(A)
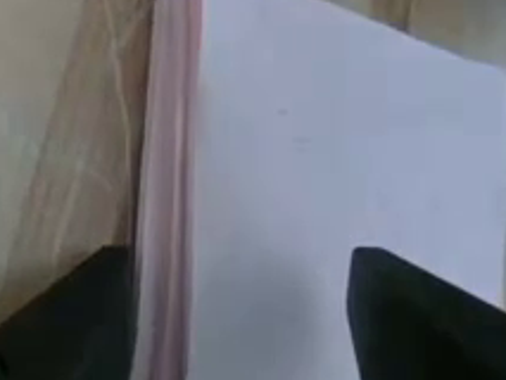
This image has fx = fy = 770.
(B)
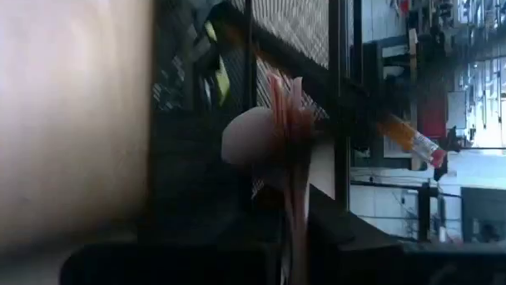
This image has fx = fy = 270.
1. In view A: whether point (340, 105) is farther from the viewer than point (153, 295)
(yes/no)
Yes
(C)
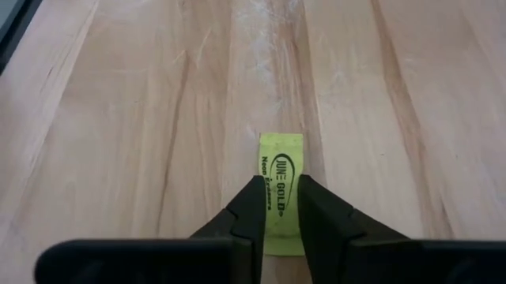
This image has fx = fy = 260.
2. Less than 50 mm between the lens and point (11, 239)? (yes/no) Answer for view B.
No
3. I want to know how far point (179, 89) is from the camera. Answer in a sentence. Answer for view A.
Point (179, 89) lies at roughly 111 mm from the camera.
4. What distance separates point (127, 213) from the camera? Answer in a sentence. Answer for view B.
The picture puts point (127, 213) at a depth of 160 mm.
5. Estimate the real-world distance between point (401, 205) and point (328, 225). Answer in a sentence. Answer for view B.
Between point (401, 205) and point (328, 225), the distance is 2791 mm.
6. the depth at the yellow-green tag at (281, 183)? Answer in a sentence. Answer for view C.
The yellow-green tag at (281, 183) has a depth from the camera of 104 mm.
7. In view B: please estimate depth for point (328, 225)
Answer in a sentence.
Relative to the camera, point (328, 225) sits at a depth of 66 mm.
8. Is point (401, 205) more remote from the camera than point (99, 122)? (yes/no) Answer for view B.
Yes
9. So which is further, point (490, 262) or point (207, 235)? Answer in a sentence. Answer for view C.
As for point (490, 262) and point (207, 235), the farther away is point (207, 235).
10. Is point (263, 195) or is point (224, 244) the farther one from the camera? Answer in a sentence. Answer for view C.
Given point (263, 195) and point (224, 244), the farther one from the lens is point (263, 195).
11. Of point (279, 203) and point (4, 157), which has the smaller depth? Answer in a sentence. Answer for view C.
Depth-wise, of point (279, 203) and point (4, 157), the nearer is point (279, 203).
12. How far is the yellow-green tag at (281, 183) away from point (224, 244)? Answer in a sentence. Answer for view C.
The yellow-green tag at (281, 183) and point (224, 244) are 71 mm apart.
